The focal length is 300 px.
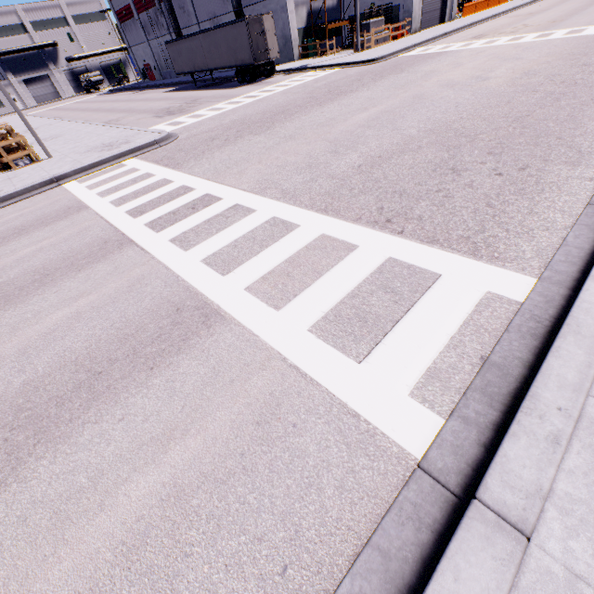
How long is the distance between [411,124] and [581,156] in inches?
185

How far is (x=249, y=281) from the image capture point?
189 inches

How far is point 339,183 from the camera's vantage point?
698cm

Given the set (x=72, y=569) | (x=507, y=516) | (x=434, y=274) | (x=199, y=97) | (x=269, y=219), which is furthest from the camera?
(x=199, y=97)

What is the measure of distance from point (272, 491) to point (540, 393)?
2.40 metres

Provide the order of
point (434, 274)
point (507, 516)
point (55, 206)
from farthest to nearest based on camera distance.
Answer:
point (55, 206) > point (434, 274) > point (507, 516)

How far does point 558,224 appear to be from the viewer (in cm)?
448

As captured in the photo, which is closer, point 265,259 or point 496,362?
point 496,362

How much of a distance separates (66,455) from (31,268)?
5.35 meters

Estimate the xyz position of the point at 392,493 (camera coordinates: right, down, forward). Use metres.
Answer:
(0.76, 1.58, 2.39)

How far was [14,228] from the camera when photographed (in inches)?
341

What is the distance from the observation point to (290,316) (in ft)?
13.3

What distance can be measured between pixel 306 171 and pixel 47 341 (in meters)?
6.65

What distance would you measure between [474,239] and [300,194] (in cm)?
385

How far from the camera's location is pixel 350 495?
243 centimetres

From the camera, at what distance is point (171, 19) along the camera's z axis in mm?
36906

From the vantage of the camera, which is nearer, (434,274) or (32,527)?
(32,527)

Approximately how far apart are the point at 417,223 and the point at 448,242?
754mm

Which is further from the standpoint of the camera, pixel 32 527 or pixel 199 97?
pixel 199 97

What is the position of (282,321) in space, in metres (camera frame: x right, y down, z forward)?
(-0.19, 0.33, 4.00)

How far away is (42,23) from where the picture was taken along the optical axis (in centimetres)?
6016

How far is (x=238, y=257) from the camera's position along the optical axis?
17.6 feet

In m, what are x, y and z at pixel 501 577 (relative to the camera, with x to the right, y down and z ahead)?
(1.21, 1.65, 1.75)
